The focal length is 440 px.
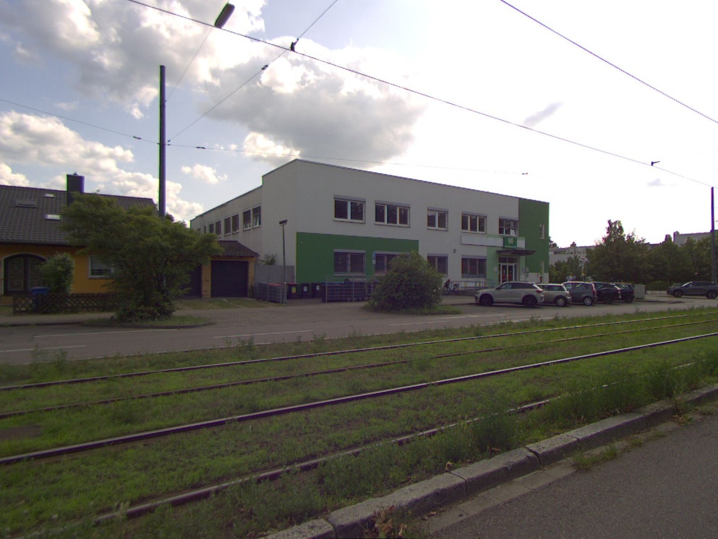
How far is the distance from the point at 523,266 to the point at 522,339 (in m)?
36.7

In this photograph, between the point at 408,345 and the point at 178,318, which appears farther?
the point at 178,318

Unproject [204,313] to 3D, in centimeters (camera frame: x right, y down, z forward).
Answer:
(-653, 177, 1896)

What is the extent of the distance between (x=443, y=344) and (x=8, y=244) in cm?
2590

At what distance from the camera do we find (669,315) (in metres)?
15.9

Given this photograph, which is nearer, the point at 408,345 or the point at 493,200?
the point at 408,345

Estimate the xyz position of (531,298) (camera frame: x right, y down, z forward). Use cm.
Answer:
(1047, 169, 2636)

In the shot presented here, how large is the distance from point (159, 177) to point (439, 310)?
14586mm

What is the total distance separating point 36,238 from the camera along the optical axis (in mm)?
24406

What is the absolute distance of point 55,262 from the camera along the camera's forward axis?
20.0 metres

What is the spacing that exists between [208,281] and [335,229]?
377 inches

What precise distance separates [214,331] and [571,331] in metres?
9.92

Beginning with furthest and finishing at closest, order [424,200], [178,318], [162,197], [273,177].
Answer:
[424,200] → [273,177] → [162,197] → [178,318]

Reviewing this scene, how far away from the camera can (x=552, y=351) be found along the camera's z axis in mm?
8486

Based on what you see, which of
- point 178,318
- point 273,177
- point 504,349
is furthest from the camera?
point 273,177

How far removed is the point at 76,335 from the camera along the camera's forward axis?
40.3 feet

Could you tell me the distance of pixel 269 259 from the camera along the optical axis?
33742mm

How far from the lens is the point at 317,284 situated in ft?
101

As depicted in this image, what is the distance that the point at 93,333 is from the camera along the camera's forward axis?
1261 cm

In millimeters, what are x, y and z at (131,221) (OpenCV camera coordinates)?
(-8327, -1700, 16561)

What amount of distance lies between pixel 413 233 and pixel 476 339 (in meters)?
26.4

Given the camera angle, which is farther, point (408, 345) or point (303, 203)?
point (303, 203)

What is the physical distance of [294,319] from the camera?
16806 millimetres
